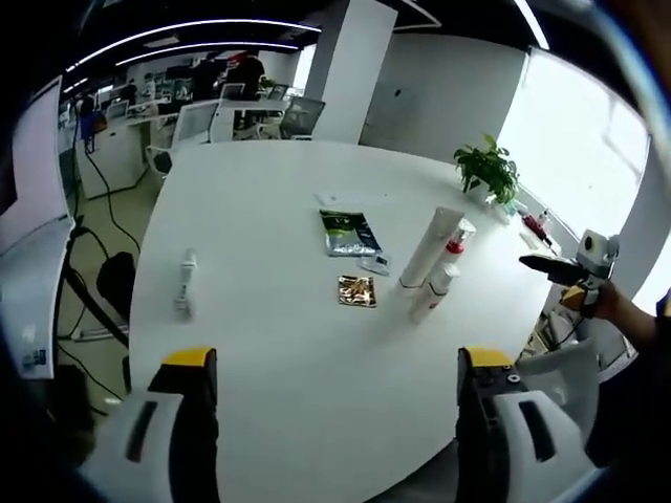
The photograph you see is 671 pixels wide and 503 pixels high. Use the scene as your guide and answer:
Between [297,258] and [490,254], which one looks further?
[490,254]

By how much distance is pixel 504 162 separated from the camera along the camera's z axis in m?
0.809

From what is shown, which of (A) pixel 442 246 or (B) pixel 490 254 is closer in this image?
(A) pixel 442 246

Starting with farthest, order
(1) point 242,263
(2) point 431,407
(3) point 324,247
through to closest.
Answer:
(3) point 324,247 → (1) point 242,263 → (2) point 431,407

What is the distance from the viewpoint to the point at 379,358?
0.292 m

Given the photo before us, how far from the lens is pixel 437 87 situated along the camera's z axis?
7.090ft

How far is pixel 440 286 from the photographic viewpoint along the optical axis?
0.297 meters

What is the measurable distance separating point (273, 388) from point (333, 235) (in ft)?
1.070

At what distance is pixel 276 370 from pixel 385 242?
1.183 feet

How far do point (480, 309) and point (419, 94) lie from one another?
321.7 cm

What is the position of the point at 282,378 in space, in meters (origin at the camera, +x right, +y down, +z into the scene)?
(-0.073, 0.163, 0.242)

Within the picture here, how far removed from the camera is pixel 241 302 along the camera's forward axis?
1.011ft

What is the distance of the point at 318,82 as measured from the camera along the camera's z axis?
2243 mm

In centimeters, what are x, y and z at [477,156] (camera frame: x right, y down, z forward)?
(67.8, -46.6, 86.0)

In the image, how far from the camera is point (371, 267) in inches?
16.80

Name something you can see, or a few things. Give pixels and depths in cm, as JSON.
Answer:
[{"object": "bottles", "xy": [430, 267], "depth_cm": 34.4}]

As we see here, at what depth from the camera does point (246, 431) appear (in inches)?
6.96

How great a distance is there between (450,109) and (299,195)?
9.070 ft
